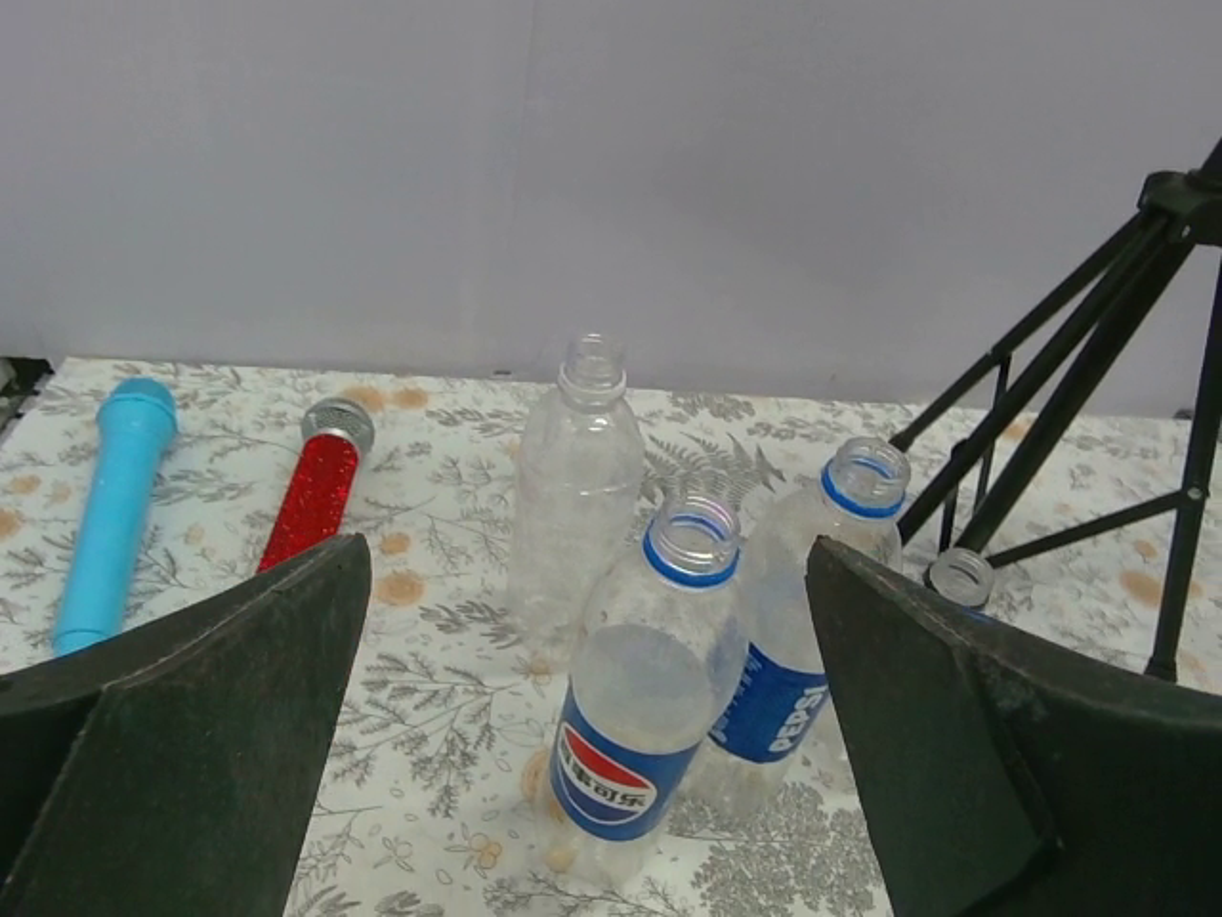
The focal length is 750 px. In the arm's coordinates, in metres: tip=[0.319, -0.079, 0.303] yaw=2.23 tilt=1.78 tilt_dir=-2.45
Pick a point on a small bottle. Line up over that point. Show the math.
Small bottle: pixel (583, 447)
Where the gripper would land: below the image
Error right in the image ≈ 0.012 m
Error up in the image ≈ 0.180 m
Image right, in the arm's axes = (cos(yaw), sin(yaw)) = (cos(2.23), sin(2.23)) = (-0.612, 0.790)
Image up, in the arm's axes = (-sin(yaw), cos(yaw)) = (-0.790, -0.612)
Move = error right · image right + error up · image up = 0.012 · (-0.612, 0.790) + 0.180 · (-0.790, -0.612) = (-0.150, -0.101) m
New position = tip + move = (0.319, -0.079) + (-0.150, -0.101) = (0.169, -0.180) m
Length of the move = √((-0.150)² + (-0.101)²) = 0.181 m
Lined up already (within 0.02 m)? 0.181 ≥ 0.02, so no
